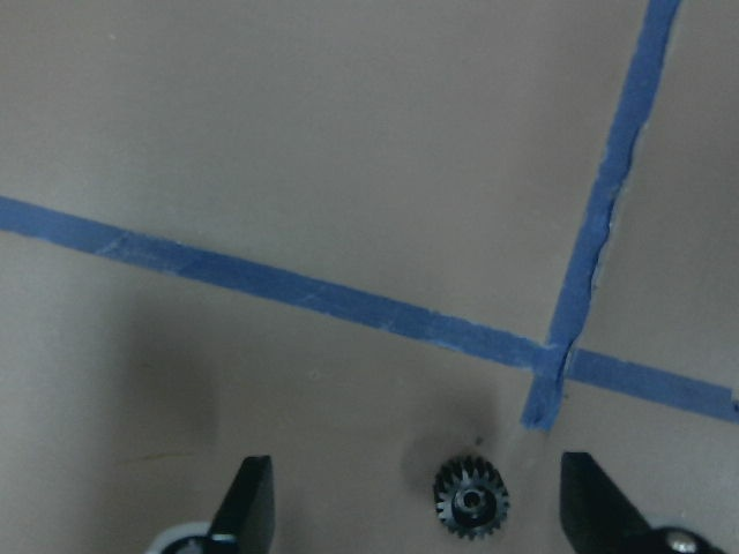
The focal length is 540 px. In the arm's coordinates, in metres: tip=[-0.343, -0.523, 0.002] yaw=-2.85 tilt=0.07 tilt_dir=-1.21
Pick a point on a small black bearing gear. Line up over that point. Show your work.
Small black bearing gear: at (470, 493)
Going straight down, the gripper lands at: (412, 461)
Error right in the picture: about 0.017 m
Error up in the picture: about -0.007 m
Picture right, in the arm's axes = (cos(yaw), sin(yaw)) = (cos(-2.85), sin(-2.85)) = (-0.958, -0.287)
Picture up, in the arm's axes = (-sin(yaw), cos(yaw)) = (0.287, -0.958)
Move = error right * picture right + error up * picture up = 0.017 * (-0.958, -0.287) + (-0.007) * (0.287, -0.958) = (-0.018, 0.002) m
Goal = tip + move = (-0.343, -0.523) + (-0.018, 0.002) = (-0.361, -0.521) m
Distance to move = sqrt((-0.018)^2 + 0.002^2) = 0.018 m
Lined up before moving (within 0.02 m)? 0.018 < 0.02, so yes
